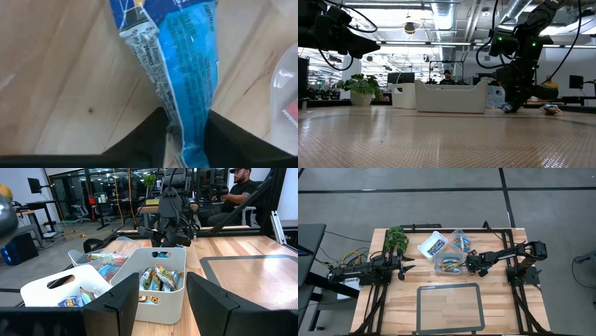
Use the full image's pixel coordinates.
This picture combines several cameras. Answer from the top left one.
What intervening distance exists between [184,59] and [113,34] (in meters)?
0.033

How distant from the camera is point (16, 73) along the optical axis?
0.264 ft

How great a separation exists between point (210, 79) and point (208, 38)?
0.056ft

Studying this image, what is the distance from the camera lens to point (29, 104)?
86mm

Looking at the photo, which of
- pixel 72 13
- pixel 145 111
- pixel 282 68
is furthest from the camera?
pixel 282 68

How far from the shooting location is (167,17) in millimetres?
72

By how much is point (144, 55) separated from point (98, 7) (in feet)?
0.092

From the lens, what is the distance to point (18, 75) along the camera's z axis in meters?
0.081

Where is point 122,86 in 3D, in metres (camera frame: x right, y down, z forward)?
(-0.013, 0.001, 0.097)

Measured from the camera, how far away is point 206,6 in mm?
74

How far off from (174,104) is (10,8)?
7.0cm

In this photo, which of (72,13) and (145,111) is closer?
(72,13)

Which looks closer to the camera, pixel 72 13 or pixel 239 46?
pixel 72 13

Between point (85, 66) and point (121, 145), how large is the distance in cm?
4.0

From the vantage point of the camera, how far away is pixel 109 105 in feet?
0.321

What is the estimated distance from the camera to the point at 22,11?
2.92 inches

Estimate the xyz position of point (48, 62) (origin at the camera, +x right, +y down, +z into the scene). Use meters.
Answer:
(-0.040, -0.009, 0.083)

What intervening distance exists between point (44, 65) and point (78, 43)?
0.016m

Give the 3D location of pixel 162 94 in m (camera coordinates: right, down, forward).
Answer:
(0.006, 0.004, 0.082)

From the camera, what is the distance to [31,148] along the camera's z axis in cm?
9.3

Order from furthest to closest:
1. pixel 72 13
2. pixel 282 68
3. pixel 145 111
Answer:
pixel 282 68 → pixel 145 111 → pixel 72 13

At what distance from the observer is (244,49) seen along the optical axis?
113mm

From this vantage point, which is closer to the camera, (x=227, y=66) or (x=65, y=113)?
(x=65, y=113)
